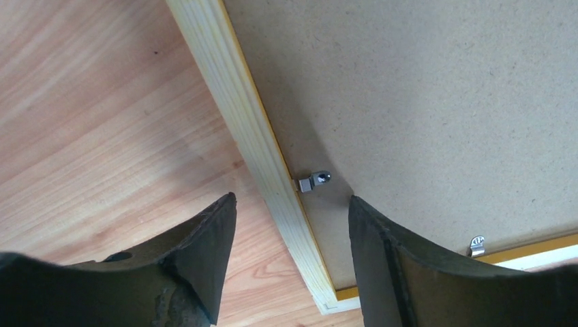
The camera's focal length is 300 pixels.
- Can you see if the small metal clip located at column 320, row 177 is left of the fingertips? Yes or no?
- no
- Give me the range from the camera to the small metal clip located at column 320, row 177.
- 0.144 metres
